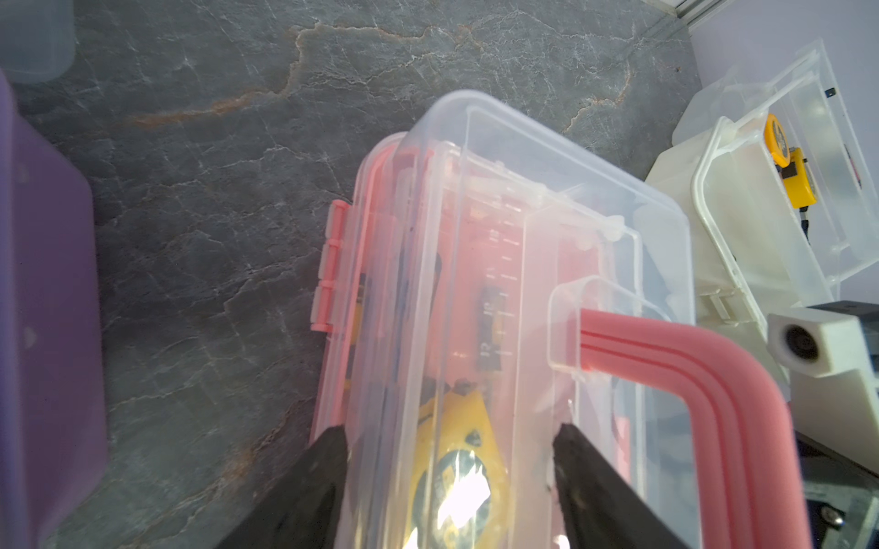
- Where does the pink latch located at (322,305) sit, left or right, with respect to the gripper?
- For the pink latch located at (322,305), it's left.
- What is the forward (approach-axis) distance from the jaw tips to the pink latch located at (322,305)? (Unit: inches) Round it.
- Looks like 3 inches.
